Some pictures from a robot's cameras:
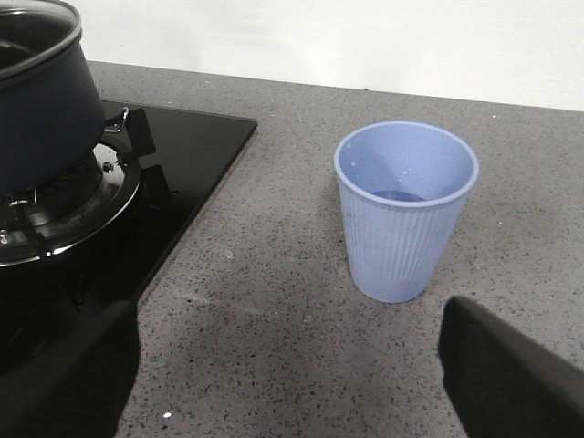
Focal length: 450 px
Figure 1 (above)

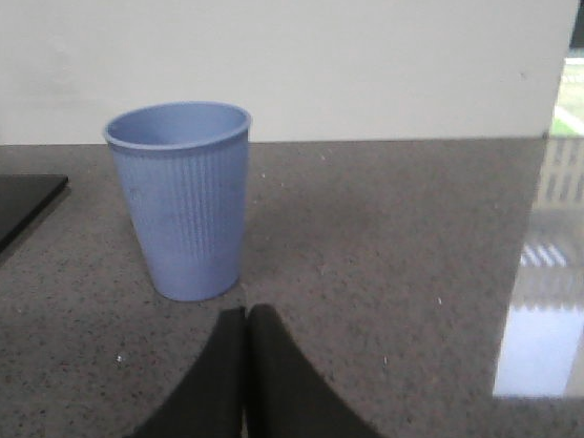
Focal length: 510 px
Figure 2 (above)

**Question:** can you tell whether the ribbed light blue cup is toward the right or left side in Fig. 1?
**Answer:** right

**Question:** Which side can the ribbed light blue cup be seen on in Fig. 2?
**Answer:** left

